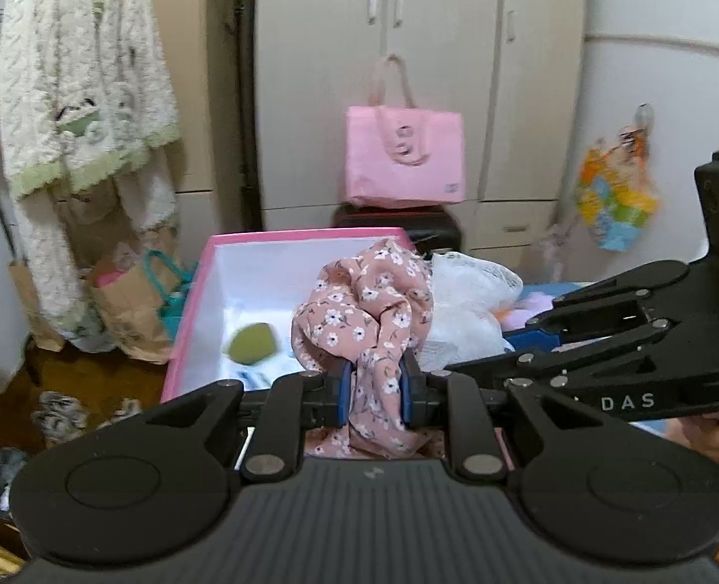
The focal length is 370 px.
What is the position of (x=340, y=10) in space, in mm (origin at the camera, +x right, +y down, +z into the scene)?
(-57, -735, 771)

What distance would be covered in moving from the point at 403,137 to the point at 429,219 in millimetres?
233

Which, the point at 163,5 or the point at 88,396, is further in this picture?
the point at 88,396

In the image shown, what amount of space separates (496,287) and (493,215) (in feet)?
3.75

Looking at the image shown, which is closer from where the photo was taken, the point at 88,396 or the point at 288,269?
the point at 288,269

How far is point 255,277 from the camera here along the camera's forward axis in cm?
40.9

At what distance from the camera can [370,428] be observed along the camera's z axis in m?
0.12

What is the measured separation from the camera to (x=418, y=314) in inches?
6.01

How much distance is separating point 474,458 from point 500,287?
13.6cm

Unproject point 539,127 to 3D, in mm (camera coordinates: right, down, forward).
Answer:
(600, -541, 1050)

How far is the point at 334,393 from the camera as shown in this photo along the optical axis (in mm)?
110

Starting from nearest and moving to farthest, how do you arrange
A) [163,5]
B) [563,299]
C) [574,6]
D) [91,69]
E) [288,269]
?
[563,299] < [288,269] < [91,69] < [163,5] < [574,6]

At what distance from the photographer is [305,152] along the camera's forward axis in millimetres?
992

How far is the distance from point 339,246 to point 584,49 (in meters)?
1.25

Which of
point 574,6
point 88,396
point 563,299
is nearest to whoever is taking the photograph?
point 563,299

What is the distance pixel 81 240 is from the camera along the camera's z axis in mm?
1075

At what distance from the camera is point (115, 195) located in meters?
1.02

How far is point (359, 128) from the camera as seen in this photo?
2.976 ft

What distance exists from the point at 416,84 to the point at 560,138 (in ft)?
1.86

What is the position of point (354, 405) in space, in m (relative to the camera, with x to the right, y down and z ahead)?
(-0.002, 0.040, 0.128)

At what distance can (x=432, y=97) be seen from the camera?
37.40 inches

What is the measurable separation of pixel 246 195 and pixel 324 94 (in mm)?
527

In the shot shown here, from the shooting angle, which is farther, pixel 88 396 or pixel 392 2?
pixel 88 396
